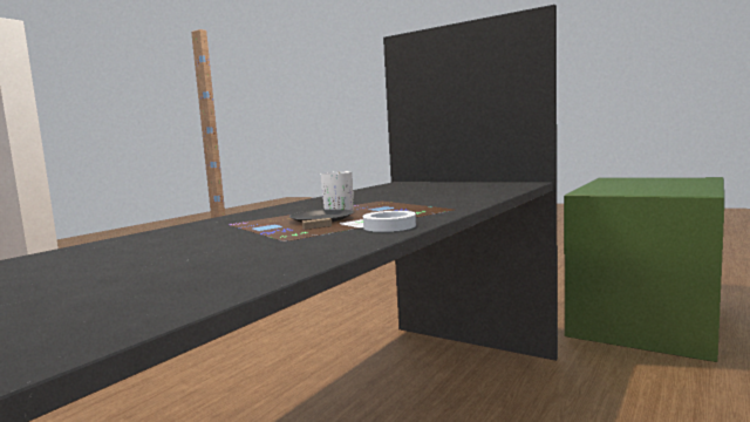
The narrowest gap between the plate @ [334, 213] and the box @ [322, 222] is 0.5 in.
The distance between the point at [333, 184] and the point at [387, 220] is 11.7 in.
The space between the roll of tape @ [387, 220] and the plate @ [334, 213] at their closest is 3.1 in.
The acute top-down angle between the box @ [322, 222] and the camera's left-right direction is 24 deg.
